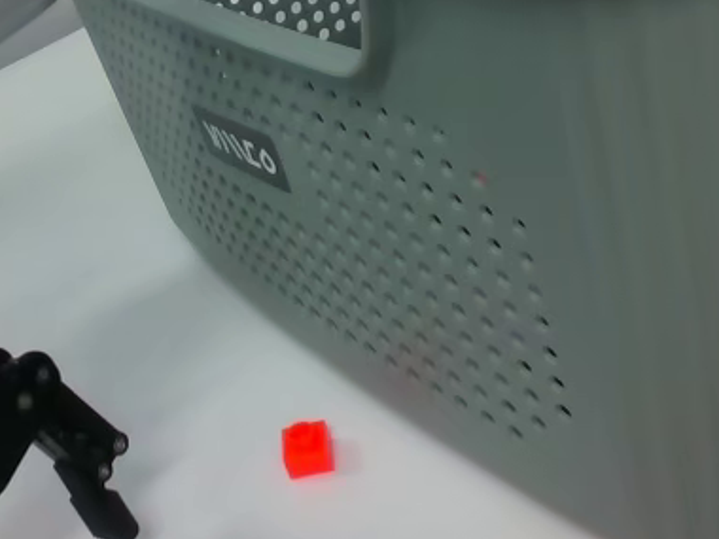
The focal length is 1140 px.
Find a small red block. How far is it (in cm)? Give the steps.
Position in the image: (305, 441)
Opposite edges: (304, 421), (311, 476)
Size in the image = sqrt((311 - 304)^2 + (476 - 421)^2) = 55 px
Actual size ≈ 1.8 cm
Distance = focal length * actual size / size in the image = 1140 * 1.8 / 55 = 37.3 cm
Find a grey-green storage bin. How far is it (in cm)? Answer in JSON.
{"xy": [511, 195], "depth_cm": 26.0}
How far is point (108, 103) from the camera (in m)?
0.678
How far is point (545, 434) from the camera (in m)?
0.310
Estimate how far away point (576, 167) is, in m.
0.238
